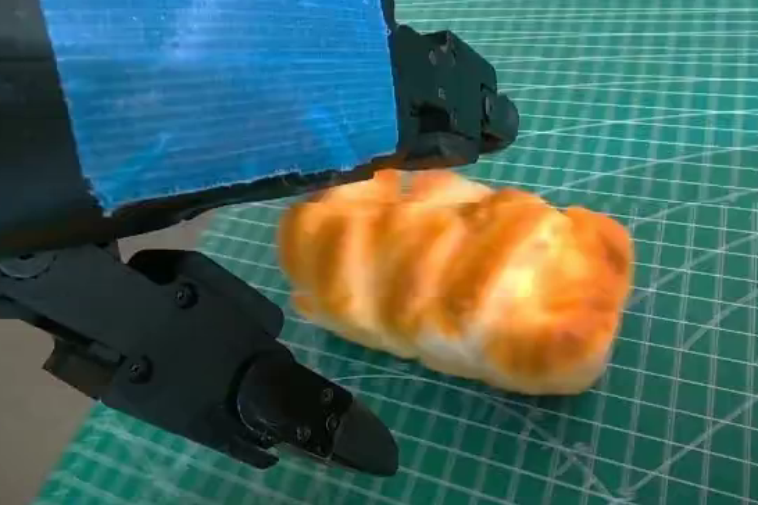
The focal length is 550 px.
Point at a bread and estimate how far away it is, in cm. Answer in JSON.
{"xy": [499, 287], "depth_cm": 14.2}
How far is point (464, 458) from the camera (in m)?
0.164
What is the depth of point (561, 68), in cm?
25.0
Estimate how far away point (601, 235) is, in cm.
15.5
